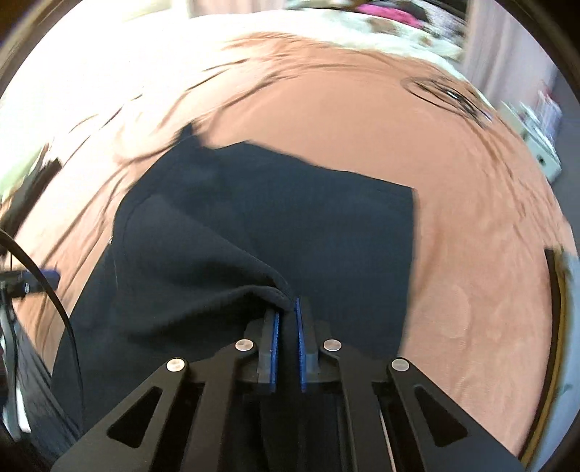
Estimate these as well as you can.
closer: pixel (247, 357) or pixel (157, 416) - pixel (157, 416)
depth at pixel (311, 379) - 7 centimeters
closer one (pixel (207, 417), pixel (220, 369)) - pixel (207, 417)
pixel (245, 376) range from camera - 8 centimeters
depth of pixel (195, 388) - 7 centimeters
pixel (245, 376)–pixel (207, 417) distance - 3 centimeters
